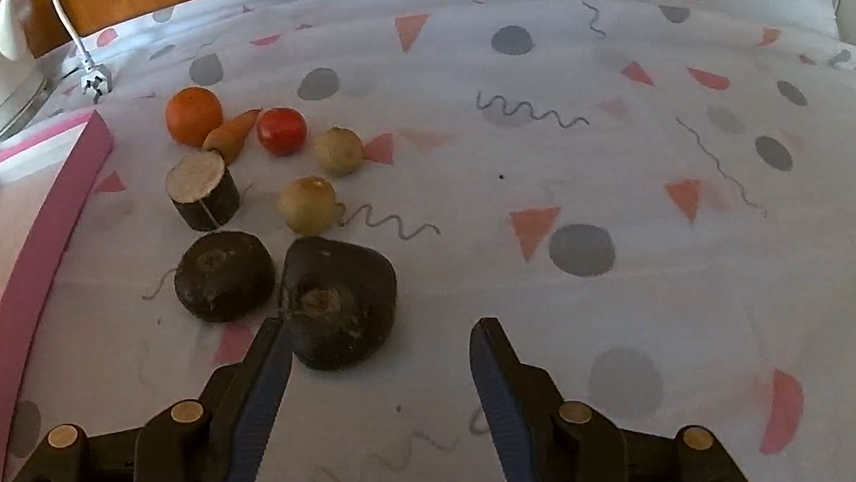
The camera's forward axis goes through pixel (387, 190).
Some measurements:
Estimate the offset from the camera to the carrot in inches, expressed along x right, y up, z backward.
(-3.5, 1.7, -9.9)
